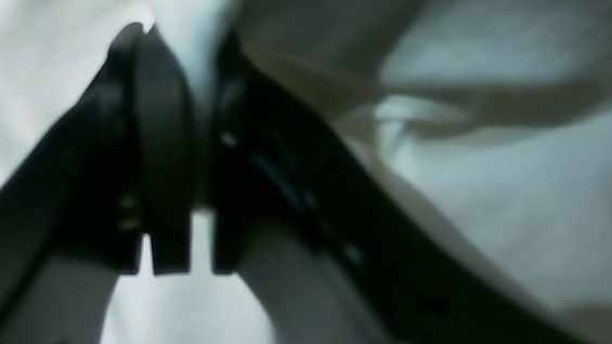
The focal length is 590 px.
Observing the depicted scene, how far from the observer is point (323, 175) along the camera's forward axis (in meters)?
0.079

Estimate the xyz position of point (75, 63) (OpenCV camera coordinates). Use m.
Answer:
(-0.092, -0.043, 0.223)

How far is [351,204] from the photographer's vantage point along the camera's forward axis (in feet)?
0.244

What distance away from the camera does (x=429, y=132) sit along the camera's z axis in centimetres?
17.4

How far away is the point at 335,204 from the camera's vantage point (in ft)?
0.241

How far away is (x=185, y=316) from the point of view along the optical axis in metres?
0.203

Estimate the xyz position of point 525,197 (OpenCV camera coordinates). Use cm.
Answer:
(5.8, 0.6, 17.0)

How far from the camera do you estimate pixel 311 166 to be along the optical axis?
0.263 feet

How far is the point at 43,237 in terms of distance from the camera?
64 mm

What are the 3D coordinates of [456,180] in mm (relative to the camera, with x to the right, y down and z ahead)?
(41, 1, 175)

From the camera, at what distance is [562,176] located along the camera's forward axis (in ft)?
0.552

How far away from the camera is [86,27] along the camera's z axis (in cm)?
22.3
